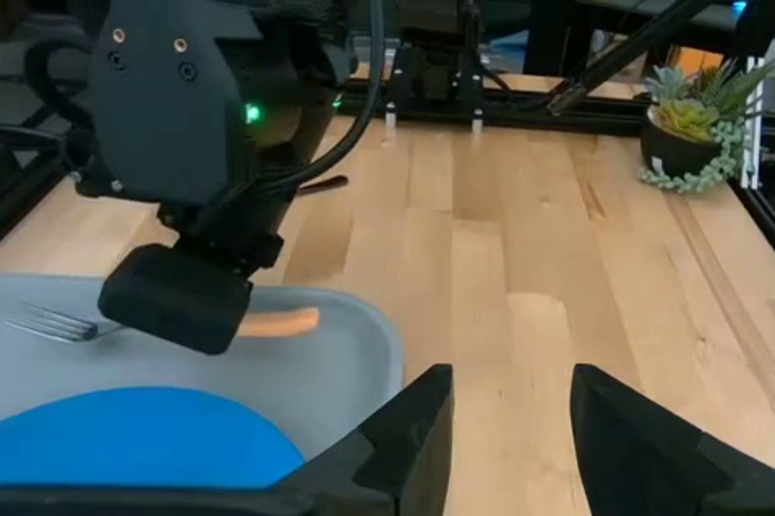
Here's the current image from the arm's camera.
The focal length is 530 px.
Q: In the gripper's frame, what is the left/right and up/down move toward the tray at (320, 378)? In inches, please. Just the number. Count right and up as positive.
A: [-4.4, -5.0]
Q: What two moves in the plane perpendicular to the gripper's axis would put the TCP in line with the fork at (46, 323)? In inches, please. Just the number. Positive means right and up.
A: [-12.6, -3.7]
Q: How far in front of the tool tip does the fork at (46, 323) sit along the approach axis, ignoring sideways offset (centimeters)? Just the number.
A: 25.7
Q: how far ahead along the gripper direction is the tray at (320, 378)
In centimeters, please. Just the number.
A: 23.4
